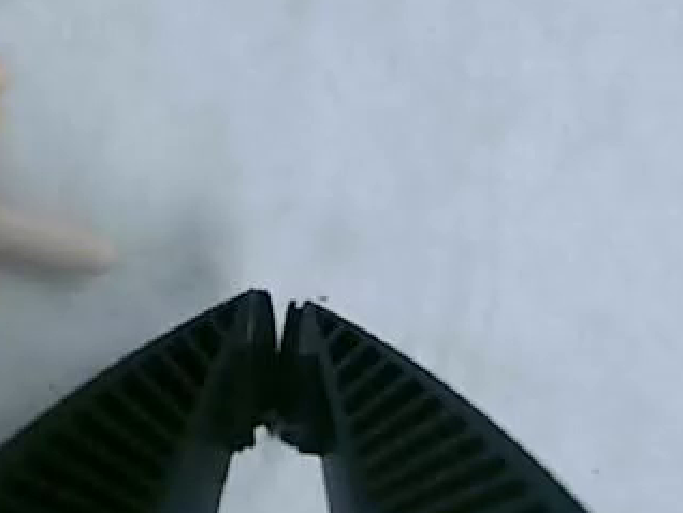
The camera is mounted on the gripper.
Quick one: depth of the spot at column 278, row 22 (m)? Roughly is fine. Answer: 0.14 metres.
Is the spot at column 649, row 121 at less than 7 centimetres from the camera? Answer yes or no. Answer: No.
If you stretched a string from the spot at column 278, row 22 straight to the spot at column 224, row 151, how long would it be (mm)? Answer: 21 millimetres.
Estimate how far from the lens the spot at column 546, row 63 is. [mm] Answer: 161 millimetres.
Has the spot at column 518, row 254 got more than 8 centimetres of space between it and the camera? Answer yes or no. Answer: Yes.
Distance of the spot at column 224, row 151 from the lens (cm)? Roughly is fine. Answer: 14 centimetres.
